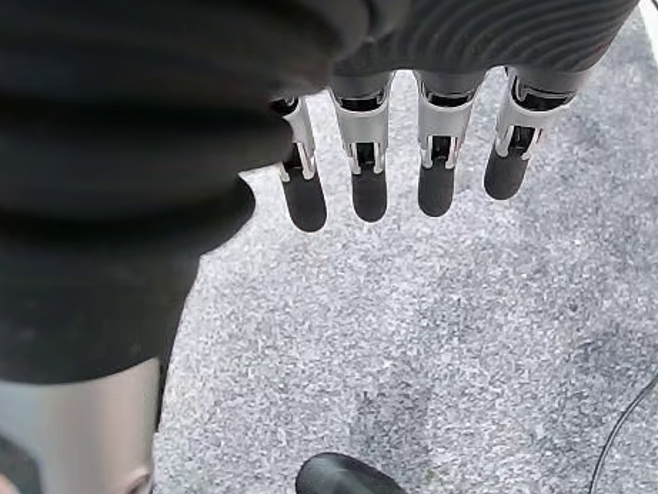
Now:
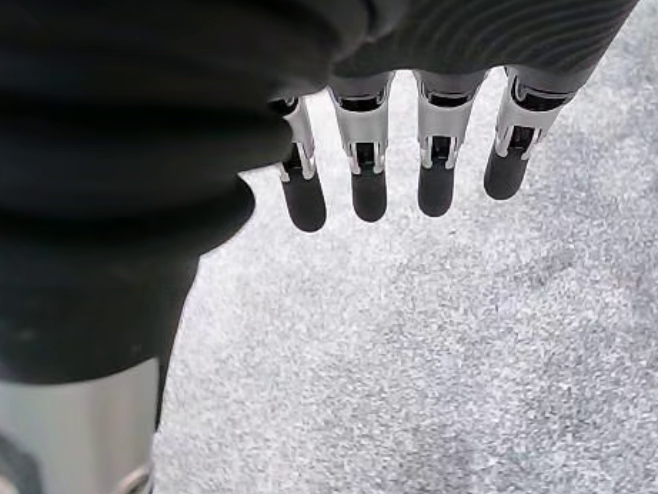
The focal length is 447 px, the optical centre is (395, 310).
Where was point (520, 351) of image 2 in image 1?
[418, 268]
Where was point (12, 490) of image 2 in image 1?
on the gripper
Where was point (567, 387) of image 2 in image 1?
[457, 298]
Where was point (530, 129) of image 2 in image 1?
on the gripper
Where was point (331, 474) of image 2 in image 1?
[236, 381]
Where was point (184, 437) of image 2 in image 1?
hidden
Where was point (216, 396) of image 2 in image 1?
hidden
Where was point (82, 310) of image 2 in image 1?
on the gripper
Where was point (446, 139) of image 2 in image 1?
on the gripper
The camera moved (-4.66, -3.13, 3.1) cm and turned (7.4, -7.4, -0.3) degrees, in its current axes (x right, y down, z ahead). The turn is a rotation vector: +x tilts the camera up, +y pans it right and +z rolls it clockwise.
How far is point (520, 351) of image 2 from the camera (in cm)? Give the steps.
In image 1: (418, 268)
Lens distortion: small
With the camera's turn undone = (418, 268) rotated by (-7.4, 7.4, 0.3) degrees = (477, 326)
Shift in x = 477 − 520 = -43 px
Pixels from centre = 477 − 395 = 82 px
Depth = (focal length × move right − pixels from centre × move ahead) / shift = (447 × (-4.66) − 82 × 3.1) / (-43) = (-2083.02 − 254.2) / (-43) = -2337.22 / (-43) = 54.4 cm
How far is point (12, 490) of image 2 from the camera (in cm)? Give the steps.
In image 1: it moves with the camera, so can't triangulate
Depth by eye ≈ 5.3 cm
